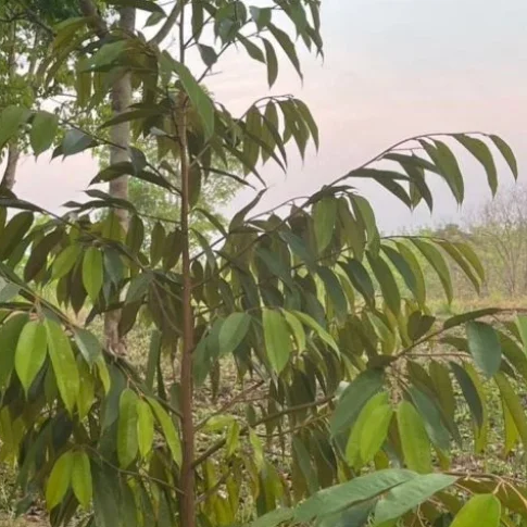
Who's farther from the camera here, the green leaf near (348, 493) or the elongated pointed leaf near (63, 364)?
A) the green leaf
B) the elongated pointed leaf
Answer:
B
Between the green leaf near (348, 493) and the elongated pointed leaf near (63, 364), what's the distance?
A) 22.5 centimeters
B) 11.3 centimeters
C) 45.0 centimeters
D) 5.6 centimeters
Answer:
C
